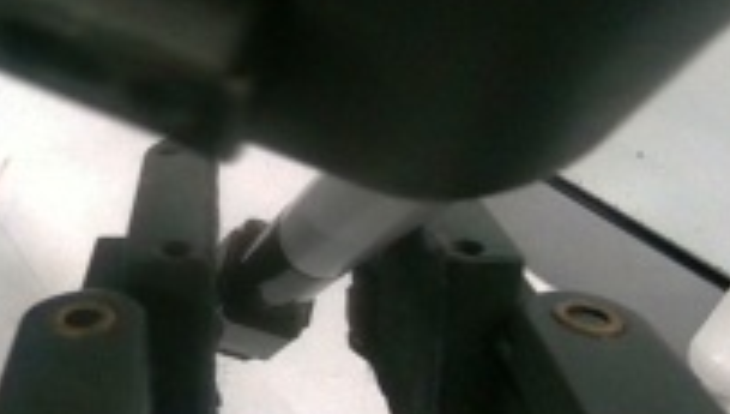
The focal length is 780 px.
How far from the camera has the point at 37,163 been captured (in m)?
0.255

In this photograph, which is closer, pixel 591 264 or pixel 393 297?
pixel 393 297

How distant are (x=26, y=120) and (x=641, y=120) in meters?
0.203

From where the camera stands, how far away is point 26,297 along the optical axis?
224mm

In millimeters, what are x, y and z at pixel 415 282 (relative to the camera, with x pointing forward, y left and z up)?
(90, -5, -8)

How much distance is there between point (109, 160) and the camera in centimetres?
24.9

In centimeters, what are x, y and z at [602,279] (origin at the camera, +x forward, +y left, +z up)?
(19.7, -5.4, -1.6)

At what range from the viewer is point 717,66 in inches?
6.29

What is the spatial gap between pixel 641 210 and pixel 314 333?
8.2 centimetres

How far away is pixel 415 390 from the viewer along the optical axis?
9.3cm

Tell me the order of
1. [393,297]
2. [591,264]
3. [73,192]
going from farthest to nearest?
[73,192], [591,264], [393,297]

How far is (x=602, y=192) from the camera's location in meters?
0.173

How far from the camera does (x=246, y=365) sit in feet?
0.659

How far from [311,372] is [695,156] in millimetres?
97

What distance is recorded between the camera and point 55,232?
23.6 cm

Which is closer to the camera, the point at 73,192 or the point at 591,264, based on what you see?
the point at 591,264

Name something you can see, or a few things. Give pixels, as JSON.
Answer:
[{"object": "marker", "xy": [339, 210]}]
